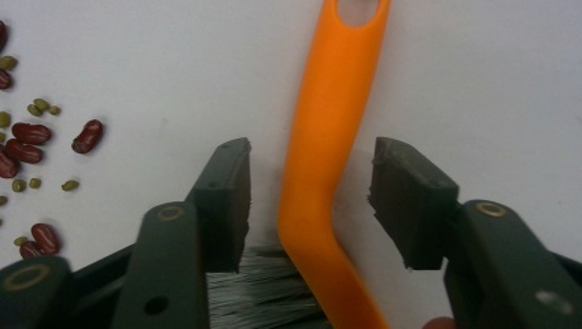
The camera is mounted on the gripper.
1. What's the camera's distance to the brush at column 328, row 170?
10.4 centimeters.
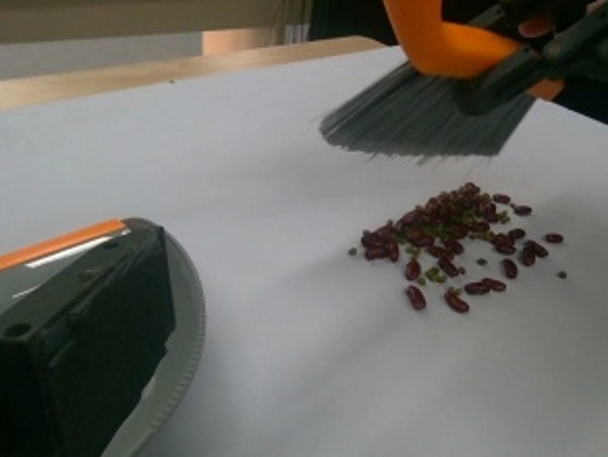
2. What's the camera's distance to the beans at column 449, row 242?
29.0 centimeters.
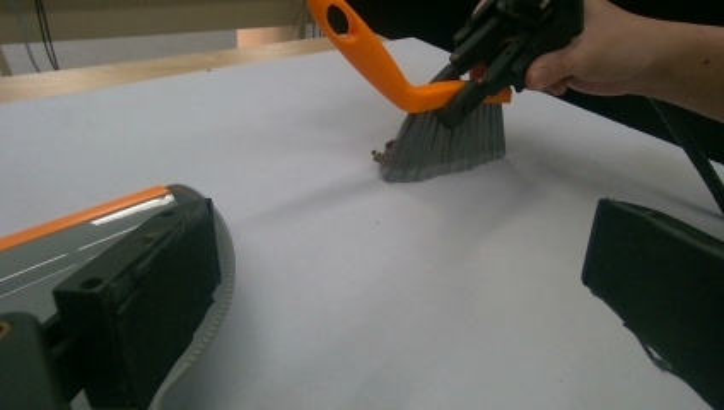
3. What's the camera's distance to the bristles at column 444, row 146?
32.2 centimeters.
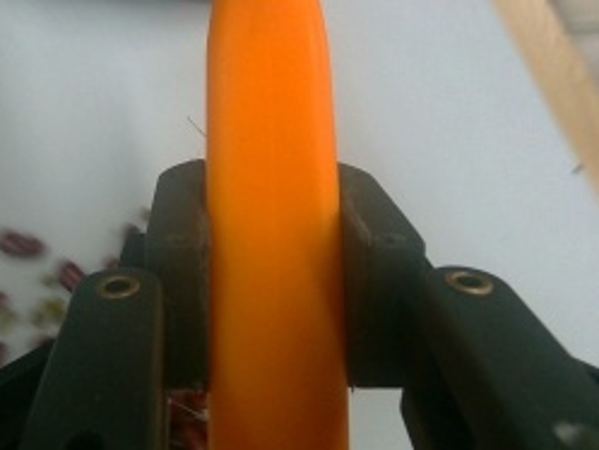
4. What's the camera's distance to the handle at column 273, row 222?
7.0 centimeters.
